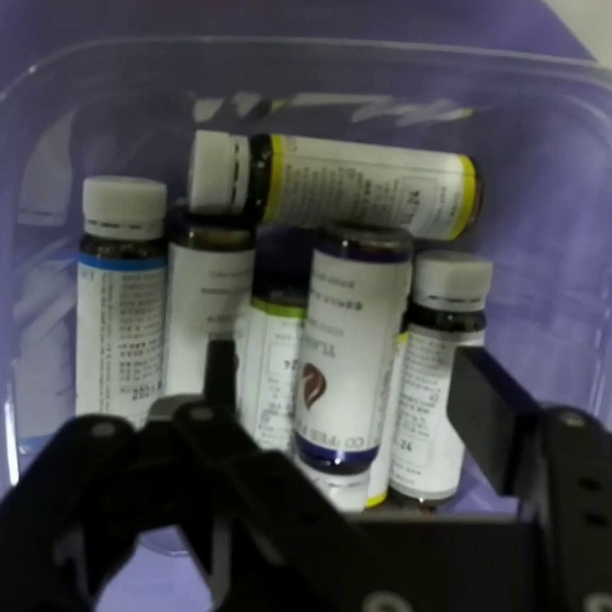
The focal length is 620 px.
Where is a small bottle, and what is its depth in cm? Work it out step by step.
Pixel: (267, 177)
Edges: (190, 171), (481, 198)
Apparent size = √((481 - 190)² + (198 - 171)²) = 292 px
True size ≈ 7.7 cm
Depth = focal length · true size / apparent size = 620 · 7.7 / 292 = 16.3 cm
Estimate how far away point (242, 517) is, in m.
0.091
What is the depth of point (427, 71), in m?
0.180
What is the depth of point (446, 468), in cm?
19.3
